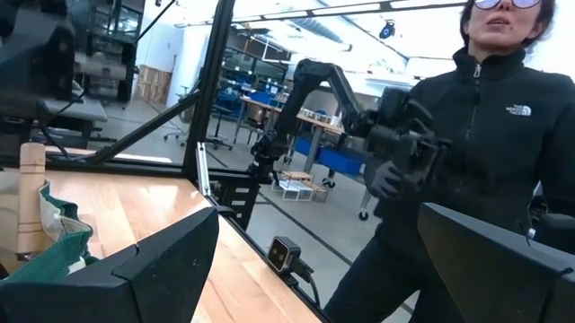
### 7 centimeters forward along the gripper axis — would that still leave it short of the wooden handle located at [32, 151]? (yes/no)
Yes

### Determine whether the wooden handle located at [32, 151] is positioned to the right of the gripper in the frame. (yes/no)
No

